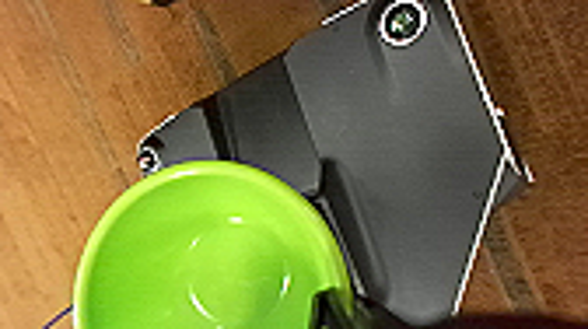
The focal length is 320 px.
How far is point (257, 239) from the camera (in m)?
0.16
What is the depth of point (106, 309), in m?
0.14
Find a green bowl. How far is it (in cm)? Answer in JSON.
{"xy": [208, 257], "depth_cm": 16.5}
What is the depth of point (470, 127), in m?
0.38
